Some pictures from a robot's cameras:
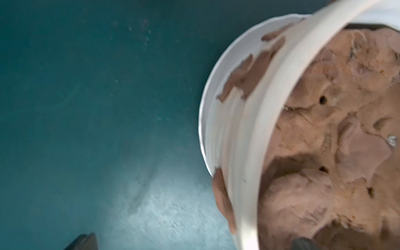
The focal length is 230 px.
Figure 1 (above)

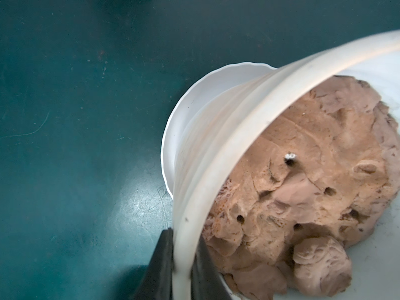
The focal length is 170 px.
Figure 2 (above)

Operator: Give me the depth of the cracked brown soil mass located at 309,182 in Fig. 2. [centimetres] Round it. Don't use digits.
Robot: twelve centimetres
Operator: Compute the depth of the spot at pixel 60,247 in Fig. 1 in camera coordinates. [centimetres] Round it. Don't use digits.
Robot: twenty-seven centimetres
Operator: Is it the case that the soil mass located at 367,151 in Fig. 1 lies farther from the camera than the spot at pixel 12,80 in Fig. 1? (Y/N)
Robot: N
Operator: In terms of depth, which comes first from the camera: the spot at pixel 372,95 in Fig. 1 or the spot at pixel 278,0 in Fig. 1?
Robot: the spot at pixel 372,95 in Fig. 1
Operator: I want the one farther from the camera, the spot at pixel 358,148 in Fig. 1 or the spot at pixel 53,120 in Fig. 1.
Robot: the spot at pixel 53,120 in Fig. 1
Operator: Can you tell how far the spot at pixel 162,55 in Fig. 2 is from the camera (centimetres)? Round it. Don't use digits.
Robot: twenty centimetres
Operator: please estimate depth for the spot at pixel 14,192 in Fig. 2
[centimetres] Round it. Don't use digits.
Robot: twenty centimetres
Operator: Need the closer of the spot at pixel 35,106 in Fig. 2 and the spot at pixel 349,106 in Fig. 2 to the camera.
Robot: the spot at pixel 349,106 in Fig. 2
